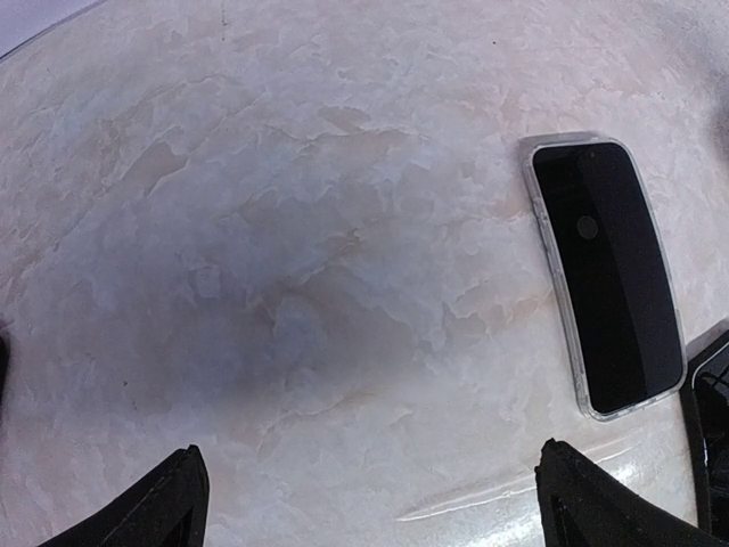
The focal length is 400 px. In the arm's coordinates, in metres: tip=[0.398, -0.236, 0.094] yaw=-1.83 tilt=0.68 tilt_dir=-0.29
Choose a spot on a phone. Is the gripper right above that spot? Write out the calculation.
Phone: pixel (608, 267)
Spot straight below the gripper: (365, 426)
Offset right in the image ≈ 0.131 m
Offset up in the image ≈ 0.072 m
Image right, in the arm's axes = (cos(yaw), sin(yaw)) = (cos(-1.83), sin(-1.83)) = (-0.256, -0.967)
Image up, in the arm's axes = (-sin(yaw), cos(yaw)) = (0.967, -0.256)
Move = offset right × image right + offset up × image up = 0.131 × (-0.256, -0.967) + 0.072 × (0.967, -0.256) = (0.036, -0.145) m
Target = tip + move = (0.398, -0.236) + (0.036, -0.145) = (0.434, -0.381) m
Distance to move = √(0.036² + (-0.145)²) = 0.149 m
Lined up (within 0.02 m)? 0.149 ≥ 0.02, so no
